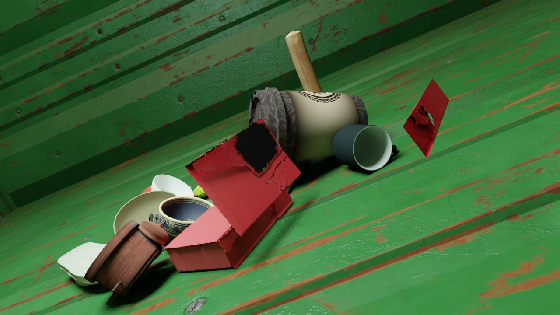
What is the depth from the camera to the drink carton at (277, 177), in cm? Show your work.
Edge pixels: (264, 186), (292, 161)
Actual size across the line of sight ≈ 8.2 cm
Size in the image = √((292 − 264)² + (186 − 161)²) = 38 px
Focal length ≈ 400 px
Depth = focal length × actual size ÷ size in the image = 400 × 8.2 ÷ 38 = 86.3 cm
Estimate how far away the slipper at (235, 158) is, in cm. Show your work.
Edge pixels: (206, 166), (254, 166)
Actual size across the line of sight ≈ 13.8 cm
Size in the image = 254 − 206 = 48 px
Depth = focal length × actual size ÷ size in the image = 400 × 13.8 ÷ 48 = 115.0 cm
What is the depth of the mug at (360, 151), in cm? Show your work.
Edge pixels: (332, 148), (395, 148)
Actual size across the line of sight ≈ 12.5 cm
Size in the image = 395 − 332 = 63 px
Depth = focal length × actual size ÷ size in the image = 400 × 12.5 ÷ 63 = 79.4 cm
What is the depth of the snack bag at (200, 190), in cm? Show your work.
Edge pixels: (197, 184), (206, 197)
Actual size across the line of sight ≈ 4.4 cm
Size in the image = √((206 − 197)² + (197 − 184)²) = 16 px
Depth = focal length × actual size ÷ size in the image = 400 × 4.4 ÷ 16 = 110.0 cm
